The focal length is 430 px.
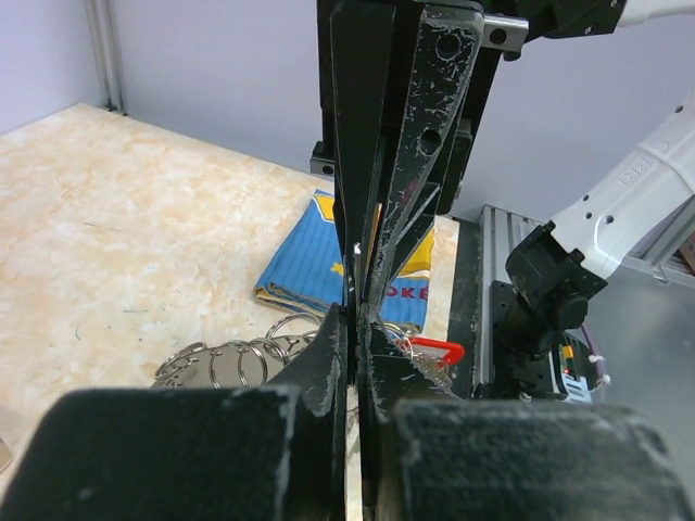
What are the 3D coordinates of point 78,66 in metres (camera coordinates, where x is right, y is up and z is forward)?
(-0.475, 0.337, 0.726)

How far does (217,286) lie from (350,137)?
373 millimetres

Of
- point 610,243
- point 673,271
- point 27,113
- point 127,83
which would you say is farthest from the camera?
point 127,83

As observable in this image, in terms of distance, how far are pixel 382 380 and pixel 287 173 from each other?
662mm

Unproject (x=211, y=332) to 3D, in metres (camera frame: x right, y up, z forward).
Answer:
(-0.148, -0.074, 0.441)

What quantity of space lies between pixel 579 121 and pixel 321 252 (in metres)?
0.440

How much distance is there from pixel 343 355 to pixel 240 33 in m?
0.722

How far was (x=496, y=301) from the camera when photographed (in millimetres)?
556

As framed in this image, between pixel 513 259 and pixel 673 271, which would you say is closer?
pixel 513 259

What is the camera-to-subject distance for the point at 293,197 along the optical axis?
2.169 ft

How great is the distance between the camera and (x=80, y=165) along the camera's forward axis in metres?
0.610

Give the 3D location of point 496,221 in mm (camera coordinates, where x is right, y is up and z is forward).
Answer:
(247, 67, 726)

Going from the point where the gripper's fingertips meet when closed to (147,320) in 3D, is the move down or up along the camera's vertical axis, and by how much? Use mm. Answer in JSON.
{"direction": "down", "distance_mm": 42}

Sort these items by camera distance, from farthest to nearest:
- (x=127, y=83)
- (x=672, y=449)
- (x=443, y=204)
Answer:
(x=127, y=83) > (x=672, y=449) > (x=443, y=204)

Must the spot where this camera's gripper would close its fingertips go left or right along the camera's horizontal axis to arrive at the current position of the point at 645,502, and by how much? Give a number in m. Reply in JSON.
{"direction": "right", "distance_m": 0.019}

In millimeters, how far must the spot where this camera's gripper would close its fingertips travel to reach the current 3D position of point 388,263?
28

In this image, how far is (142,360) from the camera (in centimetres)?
40.1

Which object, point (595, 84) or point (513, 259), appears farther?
point (595, 84)

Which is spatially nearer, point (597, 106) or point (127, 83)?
point (597, 106)

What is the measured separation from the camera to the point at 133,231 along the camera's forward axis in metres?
0.530

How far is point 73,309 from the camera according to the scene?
16.82 inches

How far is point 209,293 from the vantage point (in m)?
0.480

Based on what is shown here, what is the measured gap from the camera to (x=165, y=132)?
729 millimetres

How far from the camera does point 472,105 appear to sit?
18.7 centimetres

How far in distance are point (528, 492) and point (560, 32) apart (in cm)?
27.0

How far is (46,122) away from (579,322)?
0.821m

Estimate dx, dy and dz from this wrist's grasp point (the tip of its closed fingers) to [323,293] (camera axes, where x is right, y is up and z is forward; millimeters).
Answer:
(-35, -18, 335)
